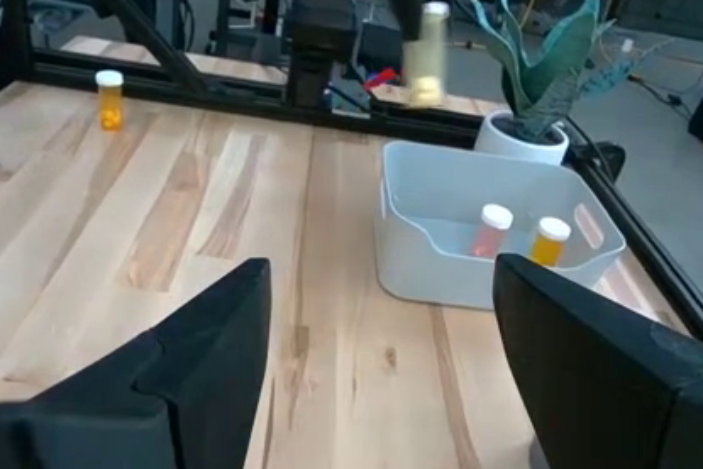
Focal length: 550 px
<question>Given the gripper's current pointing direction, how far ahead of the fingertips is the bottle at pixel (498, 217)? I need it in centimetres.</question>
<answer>33.8</answer>
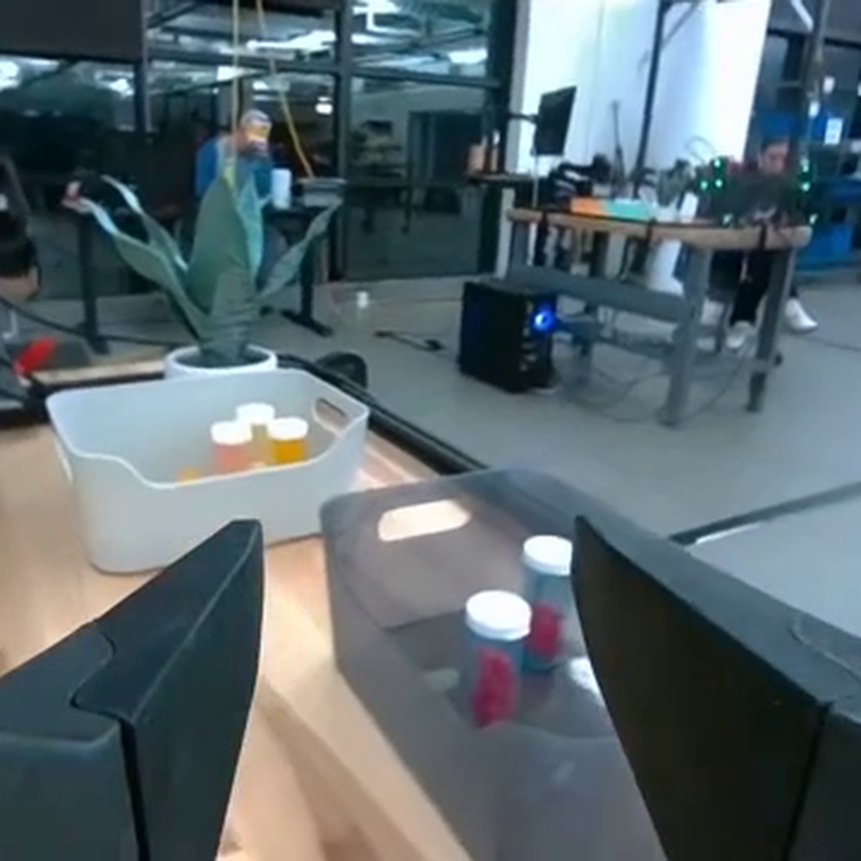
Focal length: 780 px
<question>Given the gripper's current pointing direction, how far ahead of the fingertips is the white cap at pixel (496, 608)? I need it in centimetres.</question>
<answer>17.7</answer>
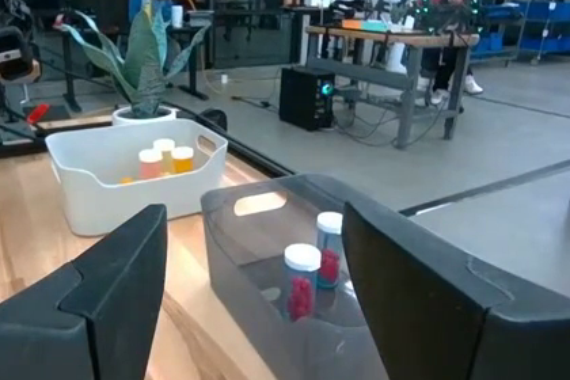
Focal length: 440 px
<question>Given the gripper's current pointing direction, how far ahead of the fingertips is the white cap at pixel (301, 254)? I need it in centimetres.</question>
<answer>17.6</answer>
